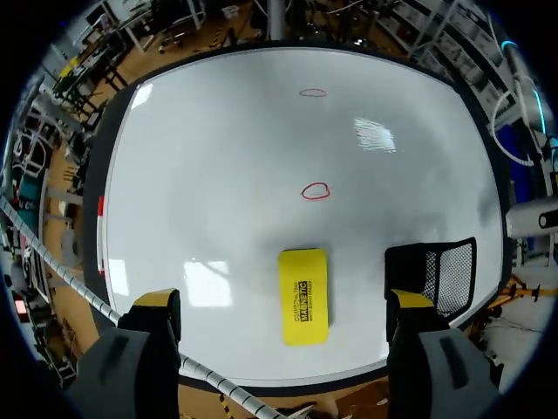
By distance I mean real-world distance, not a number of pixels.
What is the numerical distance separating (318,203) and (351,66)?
29.0 cm

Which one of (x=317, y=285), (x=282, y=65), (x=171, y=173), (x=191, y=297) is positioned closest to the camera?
(x=317, y=285)

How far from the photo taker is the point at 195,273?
0.20m

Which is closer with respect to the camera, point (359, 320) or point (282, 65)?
point (359, 320)

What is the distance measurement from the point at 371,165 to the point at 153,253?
1.056 ft

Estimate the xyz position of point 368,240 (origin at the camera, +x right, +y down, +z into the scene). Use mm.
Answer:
(104, 33, 206)

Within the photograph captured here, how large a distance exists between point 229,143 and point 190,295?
20.4 cm

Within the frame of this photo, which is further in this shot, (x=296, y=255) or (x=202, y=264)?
(x=202, y=264)

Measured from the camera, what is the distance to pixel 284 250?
20.5cm

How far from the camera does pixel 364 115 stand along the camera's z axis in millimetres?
234

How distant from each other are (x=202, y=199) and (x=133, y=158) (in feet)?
0.56

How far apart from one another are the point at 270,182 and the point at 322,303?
14.8cm

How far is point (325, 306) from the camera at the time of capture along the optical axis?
0.561 ft

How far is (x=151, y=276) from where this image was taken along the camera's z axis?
19.8cm

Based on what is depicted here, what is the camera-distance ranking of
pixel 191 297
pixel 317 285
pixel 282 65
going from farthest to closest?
pixel 282 65 → pixel 191 297 → pixel 317 285

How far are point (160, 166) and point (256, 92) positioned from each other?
182mm

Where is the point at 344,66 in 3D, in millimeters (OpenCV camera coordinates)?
(117, -279, 252)

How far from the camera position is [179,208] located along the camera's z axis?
212 millimetres

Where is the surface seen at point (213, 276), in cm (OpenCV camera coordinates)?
(-8.4, 7.5, 20.0)

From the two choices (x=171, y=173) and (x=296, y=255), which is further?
(x=171, y=173)

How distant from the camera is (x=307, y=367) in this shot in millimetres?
181

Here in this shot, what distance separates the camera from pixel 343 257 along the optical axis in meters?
0.20

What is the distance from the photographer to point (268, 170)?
219 mm
